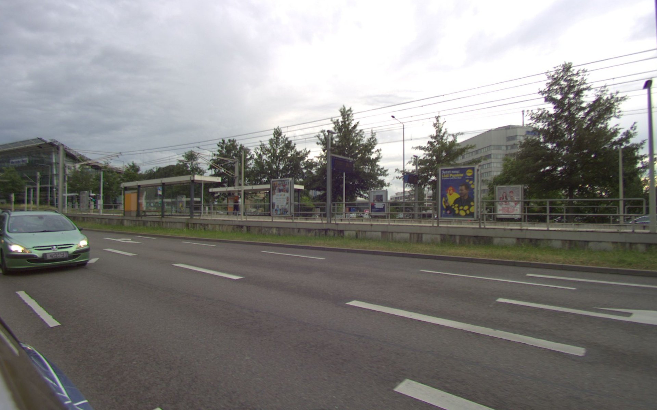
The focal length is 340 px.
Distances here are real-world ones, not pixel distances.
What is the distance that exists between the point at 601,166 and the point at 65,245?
36.7 meters

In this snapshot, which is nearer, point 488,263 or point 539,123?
point 488,263

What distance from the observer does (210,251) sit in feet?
41.8

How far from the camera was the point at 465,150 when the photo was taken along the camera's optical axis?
3498 cm

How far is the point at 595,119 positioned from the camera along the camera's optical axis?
27.2 metres

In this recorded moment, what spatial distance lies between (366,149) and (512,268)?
3630 centimetres

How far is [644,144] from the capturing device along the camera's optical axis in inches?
993

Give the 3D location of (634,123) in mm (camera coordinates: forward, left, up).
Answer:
(28301, -25816, 6476)

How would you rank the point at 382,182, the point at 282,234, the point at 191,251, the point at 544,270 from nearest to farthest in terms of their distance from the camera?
the point at 544,270 → the point at 191,251 → the point at 282,234 → the point at 382,182

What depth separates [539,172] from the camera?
31.7m

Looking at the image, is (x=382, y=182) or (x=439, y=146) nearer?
(x=439, y=146)

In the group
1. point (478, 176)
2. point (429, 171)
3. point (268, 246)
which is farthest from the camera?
point (429, 171)

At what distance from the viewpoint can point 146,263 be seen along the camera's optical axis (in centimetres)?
984

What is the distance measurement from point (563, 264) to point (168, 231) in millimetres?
20621

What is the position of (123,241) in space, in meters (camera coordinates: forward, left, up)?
(17.60, 10.29, -1.88)

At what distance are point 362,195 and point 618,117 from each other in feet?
89.0

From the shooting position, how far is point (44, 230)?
32.0ft

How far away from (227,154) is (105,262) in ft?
153

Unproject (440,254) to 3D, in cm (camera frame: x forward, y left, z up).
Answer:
(1008, -345, -146)

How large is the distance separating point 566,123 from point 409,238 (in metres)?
25.3

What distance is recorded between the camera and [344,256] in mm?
10756

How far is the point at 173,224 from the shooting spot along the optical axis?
75.1 ft

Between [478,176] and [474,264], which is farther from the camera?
[478,176]
